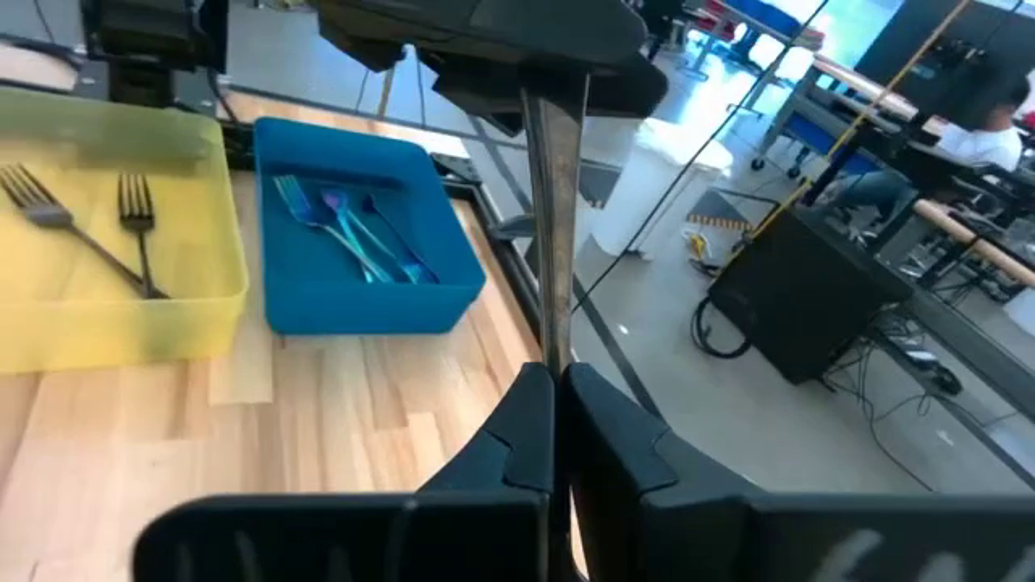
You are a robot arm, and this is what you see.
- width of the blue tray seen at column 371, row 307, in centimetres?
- 19.5cm.
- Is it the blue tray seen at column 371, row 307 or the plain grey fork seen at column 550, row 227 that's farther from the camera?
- The blue tray.
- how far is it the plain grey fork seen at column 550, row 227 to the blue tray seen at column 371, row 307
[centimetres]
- 35.2cm.
